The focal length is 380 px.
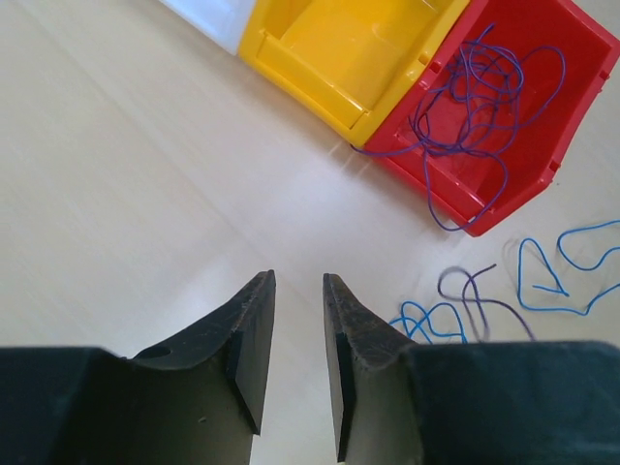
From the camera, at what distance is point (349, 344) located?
79 millimetres

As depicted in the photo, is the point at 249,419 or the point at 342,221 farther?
the point at 342,221

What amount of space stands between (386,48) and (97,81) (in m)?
0.243

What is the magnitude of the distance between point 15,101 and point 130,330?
19.4 centimetres

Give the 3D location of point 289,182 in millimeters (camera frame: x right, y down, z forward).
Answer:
(-20, -46, 315)

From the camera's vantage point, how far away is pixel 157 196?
29.6cm

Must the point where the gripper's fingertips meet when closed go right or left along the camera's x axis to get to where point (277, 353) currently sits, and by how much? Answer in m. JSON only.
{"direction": "left", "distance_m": 0.022}

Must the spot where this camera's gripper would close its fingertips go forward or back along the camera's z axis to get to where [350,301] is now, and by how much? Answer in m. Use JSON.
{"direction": "back", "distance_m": 0.040}

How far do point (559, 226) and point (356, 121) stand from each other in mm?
226

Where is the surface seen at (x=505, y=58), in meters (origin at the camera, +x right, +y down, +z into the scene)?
(0.174, -0.162, 0.339)

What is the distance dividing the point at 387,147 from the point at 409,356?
0.270 meters

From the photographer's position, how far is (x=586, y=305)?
35.3 centimetres

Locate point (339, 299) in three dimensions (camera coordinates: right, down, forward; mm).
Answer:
(8, 18, 111)

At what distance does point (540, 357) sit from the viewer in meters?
0.033

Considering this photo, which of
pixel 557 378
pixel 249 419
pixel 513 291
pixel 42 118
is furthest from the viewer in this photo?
pixel 513 291

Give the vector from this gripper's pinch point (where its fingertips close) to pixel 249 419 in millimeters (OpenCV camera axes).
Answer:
(-10, 31, -53)

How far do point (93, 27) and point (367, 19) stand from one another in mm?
229

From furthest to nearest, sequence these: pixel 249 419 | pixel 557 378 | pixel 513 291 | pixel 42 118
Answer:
pixel 513 291, pixel 42 118, pixel 249 419, pixel 557 378

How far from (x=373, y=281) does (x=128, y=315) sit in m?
0.195

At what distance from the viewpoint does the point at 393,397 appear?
0.042m

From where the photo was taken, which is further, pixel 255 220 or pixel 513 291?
pixel 513 291

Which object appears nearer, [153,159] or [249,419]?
[249,419]

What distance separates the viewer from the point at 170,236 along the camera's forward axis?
0.968 feet

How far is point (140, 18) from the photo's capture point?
1.004ft

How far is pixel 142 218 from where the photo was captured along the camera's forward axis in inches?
11.53

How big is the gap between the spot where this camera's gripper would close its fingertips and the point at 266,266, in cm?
16.0

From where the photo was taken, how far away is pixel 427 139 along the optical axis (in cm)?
33.4
